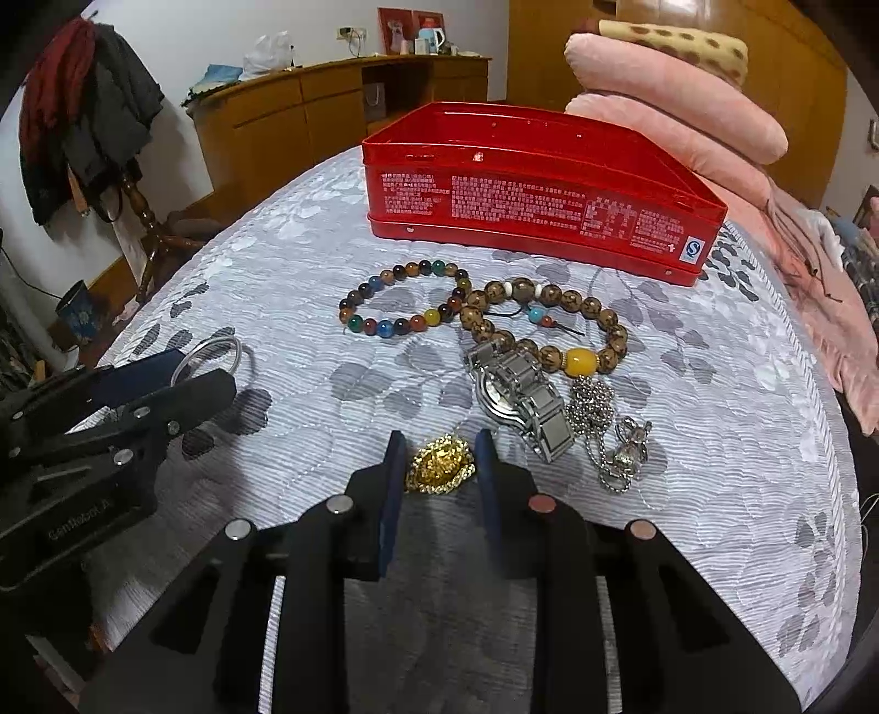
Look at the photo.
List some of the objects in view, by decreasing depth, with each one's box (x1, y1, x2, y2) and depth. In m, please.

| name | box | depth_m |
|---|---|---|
| wooden desk | [188, 55, 489, 217] | 1.055 |
| red metal box | [363, 103, 727, 285] | 0.171 |
| colorful bead bracelet | [460, 277, 628, 378] | 0.140 |
| silver chain necklace | [566, 377, 652, 494] | 0.126 |
| silver wristwatch | [465, 340, 574, 462] | 0.122 |

